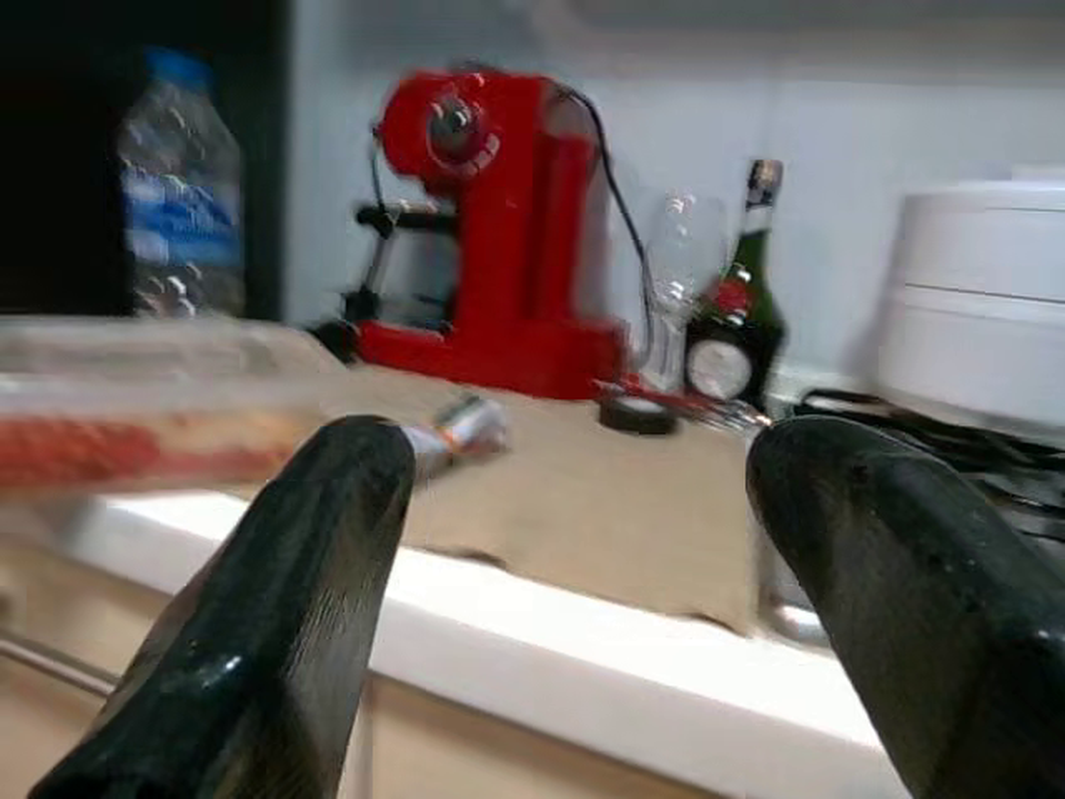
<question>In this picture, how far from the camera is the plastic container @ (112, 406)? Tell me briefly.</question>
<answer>The plastic container @ (112, 406) sits about 278 mm away.</answer>
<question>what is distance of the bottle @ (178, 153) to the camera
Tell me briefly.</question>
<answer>I'd say 392 mm.</answer>
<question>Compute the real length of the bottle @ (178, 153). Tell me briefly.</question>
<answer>I'd say 152 mm.</answer>
